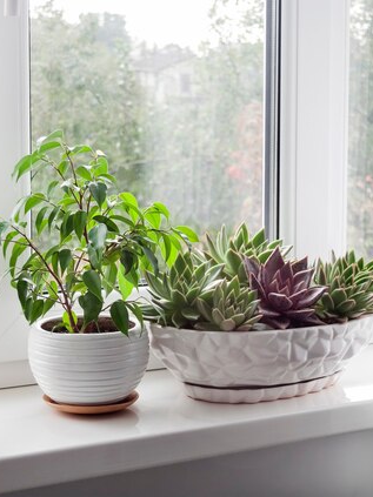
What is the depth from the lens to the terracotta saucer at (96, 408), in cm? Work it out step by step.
Opposite edges: (44, 401), (138, 398)
True size across the view ≈ 12.9 cm
Size in pixels = √((138 − 44)² + (401 − 398)²) = 94 px
Focal length ≈ 800 px
Depth = focal length × true size ÷ size in pixels = 800 × 12.9 ÷ 94 = 109.8 cm
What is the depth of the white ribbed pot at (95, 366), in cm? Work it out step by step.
Opposite edges: (28, 360), (149, 360)
True size across the view ≈ 16.1 cm
Size in pixels = 149 − 28 = 121 px
Depth = focal length × true size ÷ size in pixels = 800 × 16.1 ÷ 121 = 106.4 cm
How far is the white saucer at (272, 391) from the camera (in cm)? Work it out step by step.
Opposite edges: (185, 392), (337, 381)
True size across the view ≈ 22.0 cm
Size in pixels = √((337 − 185)² + (392 − 381)²) = 152 px
Depth = focal length × true size ÷ size in pixels = 800 × 22.0 ÷ 152 = 115.8 cm
